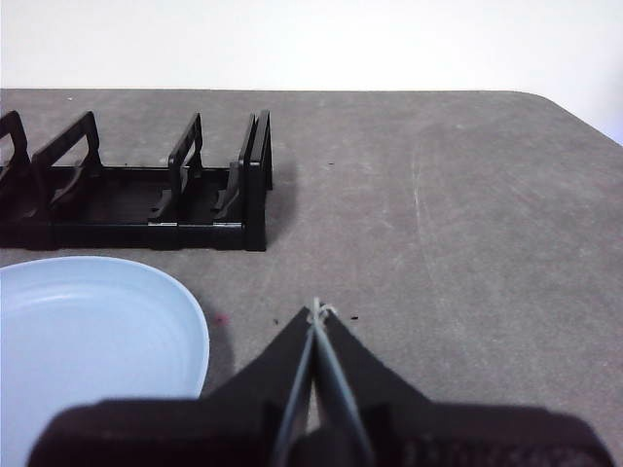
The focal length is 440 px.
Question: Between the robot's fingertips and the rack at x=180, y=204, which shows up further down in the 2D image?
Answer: the robot's fingertips

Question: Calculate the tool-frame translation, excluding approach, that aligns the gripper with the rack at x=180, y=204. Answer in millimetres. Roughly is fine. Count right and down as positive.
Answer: -118, 42

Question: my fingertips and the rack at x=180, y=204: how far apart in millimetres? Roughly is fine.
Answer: 275

